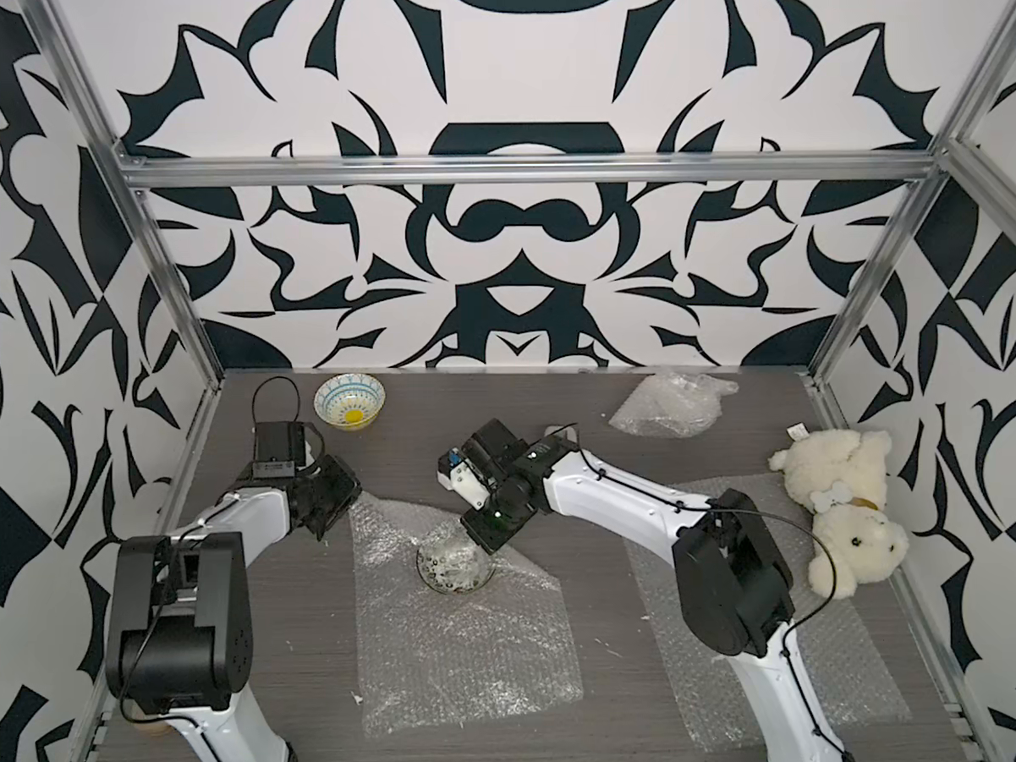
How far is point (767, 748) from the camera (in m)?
0.67
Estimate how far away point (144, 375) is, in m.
1.05
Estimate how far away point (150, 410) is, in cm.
106.3
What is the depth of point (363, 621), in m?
0.91
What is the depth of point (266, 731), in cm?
63.7
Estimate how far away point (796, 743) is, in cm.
62.6
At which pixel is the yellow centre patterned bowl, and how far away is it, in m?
(351, 401), 1.160 m
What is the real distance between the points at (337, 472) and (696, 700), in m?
0.57
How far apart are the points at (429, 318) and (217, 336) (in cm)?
40.3
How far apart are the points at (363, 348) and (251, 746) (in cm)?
79.8
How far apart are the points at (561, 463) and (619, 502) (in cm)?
9.1
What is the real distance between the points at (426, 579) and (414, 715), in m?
0.18
